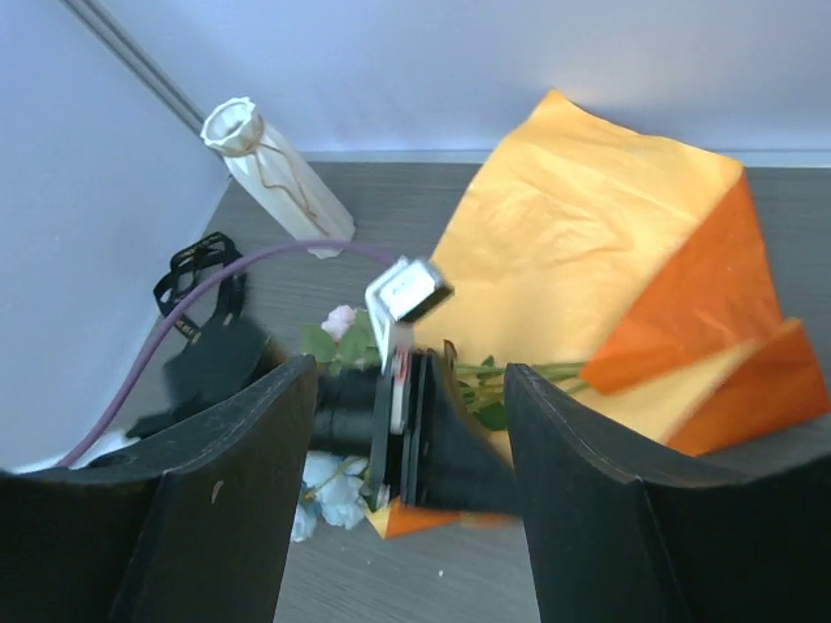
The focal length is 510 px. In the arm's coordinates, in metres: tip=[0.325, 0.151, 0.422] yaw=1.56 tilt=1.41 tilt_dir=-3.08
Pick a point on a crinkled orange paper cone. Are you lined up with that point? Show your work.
Crinkled orange paper cone: at (710, 301)
Spot straight below the gripper: (573, 532)
Error right in the picture ≈ 0.157 m
Error up in the picture ≈ 0.185 m
Picture right, in the arm's axes = (cos(yaw), sin(yaw)) = (cos(1.56), sin(1.56)) = (0.011, 1.000)
Picture up, in the arm's axes = (-sin(yaw), cos(yaw)) = (-1.000, 0.011)
Move = error right × picture right + error up × picture up = 0.157 × (0.011, 1.000) + 0.185 × (-1.000, 0.011) = (-0.183, 0.159) m
Goal = tip + move = (0.325, 0.151) + (-0.183, 0.159) = (0.142, 0.310) m
Length of the move = √((-0.183)² + 0.159²) = 0.242 m
Lined up (within 0.02 m)? 0.242 ≥ 0.02, so no
